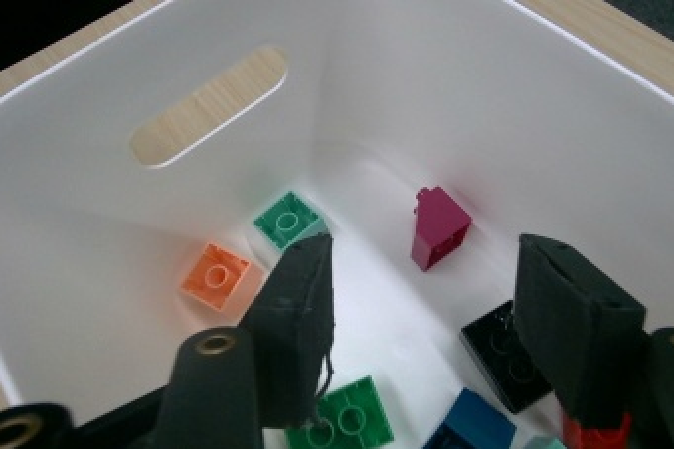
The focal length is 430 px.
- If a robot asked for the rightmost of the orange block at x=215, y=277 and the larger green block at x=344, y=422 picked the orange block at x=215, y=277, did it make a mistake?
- Yes.
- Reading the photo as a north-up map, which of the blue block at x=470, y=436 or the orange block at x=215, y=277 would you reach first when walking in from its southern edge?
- The blue block.
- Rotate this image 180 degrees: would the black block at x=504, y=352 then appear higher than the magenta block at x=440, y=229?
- Yes.
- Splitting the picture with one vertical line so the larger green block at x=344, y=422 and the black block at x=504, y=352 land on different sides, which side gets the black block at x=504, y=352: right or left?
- Right.
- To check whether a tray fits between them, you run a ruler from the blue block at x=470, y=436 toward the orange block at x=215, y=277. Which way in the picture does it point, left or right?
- Left.
